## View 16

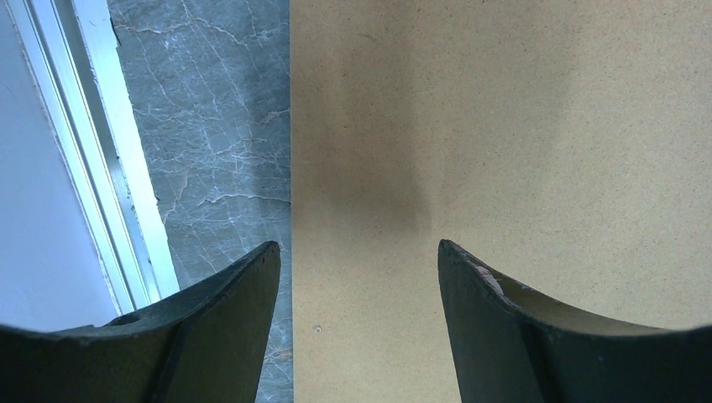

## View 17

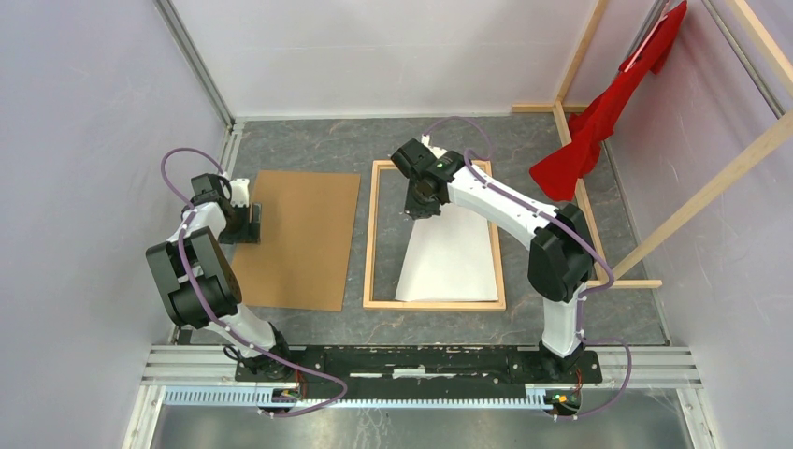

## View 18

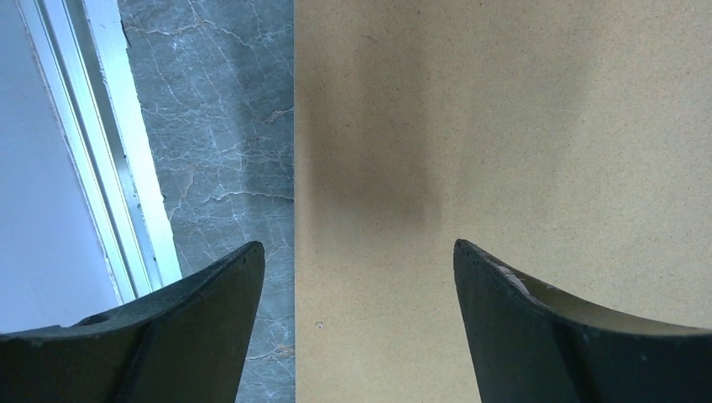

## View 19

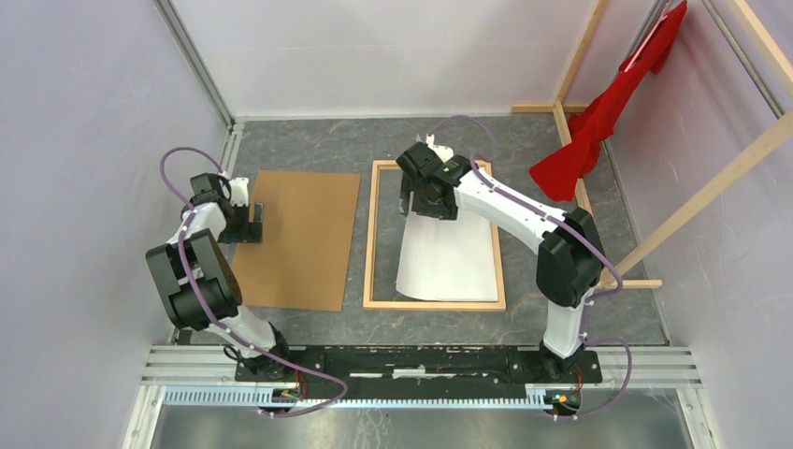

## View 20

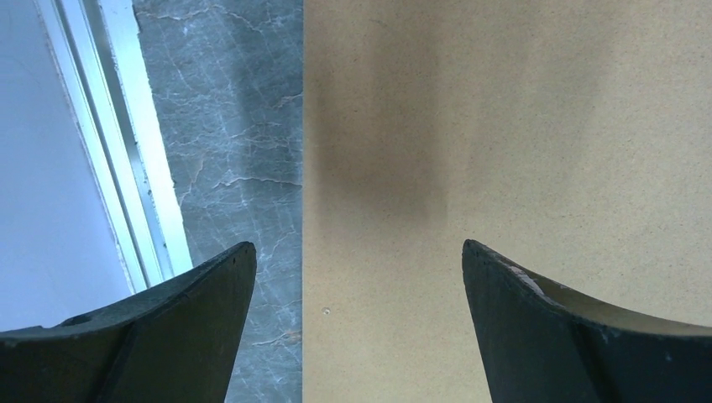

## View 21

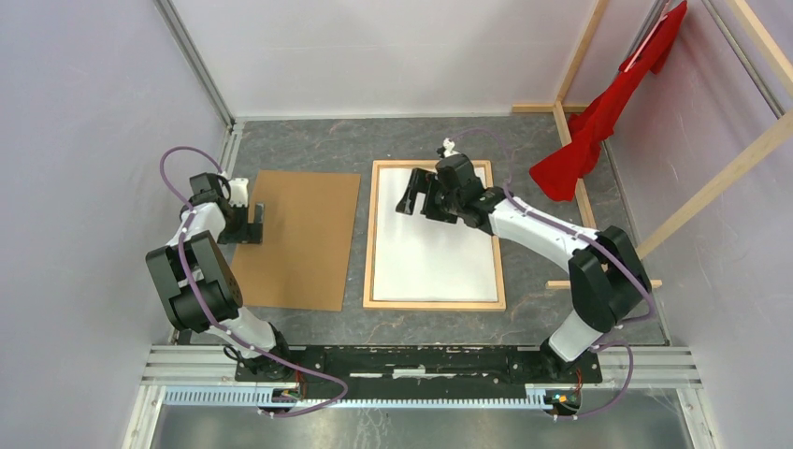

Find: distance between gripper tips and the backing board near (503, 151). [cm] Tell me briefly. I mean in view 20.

About 7 cm from the backing board near (503, 151).

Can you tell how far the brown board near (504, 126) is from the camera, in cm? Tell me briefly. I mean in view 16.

I'd say 14 cm.

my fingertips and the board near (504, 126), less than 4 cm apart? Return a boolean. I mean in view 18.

False

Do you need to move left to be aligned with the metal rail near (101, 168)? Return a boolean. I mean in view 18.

True

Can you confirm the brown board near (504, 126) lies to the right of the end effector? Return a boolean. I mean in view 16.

True

